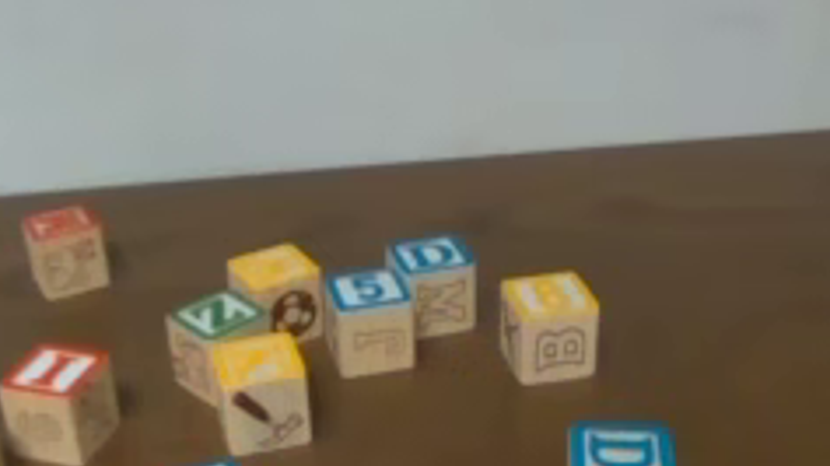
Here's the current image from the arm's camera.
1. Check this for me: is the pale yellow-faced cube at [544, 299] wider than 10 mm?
yes
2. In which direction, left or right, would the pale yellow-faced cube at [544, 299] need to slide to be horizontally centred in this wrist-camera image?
left
